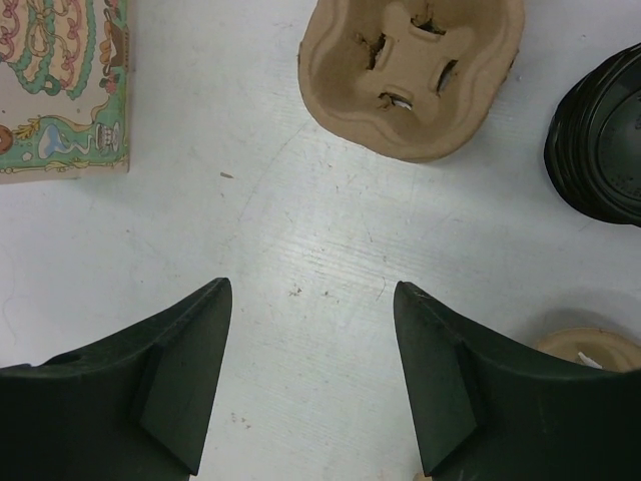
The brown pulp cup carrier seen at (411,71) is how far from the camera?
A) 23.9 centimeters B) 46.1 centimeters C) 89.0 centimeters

A

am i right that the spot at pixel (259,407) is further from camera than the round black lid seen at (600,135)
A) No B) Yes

B

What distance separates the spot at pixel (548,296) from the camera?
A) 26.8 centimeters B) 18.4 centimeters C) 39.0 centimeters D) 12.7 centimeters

A

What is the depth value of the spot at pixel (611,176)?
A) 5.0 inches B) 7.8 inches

B

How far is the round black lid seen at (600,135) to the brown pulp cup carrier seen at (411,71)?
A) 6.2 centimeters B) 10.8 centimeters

B

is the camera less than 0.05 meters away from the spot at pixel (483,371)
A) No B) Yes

A

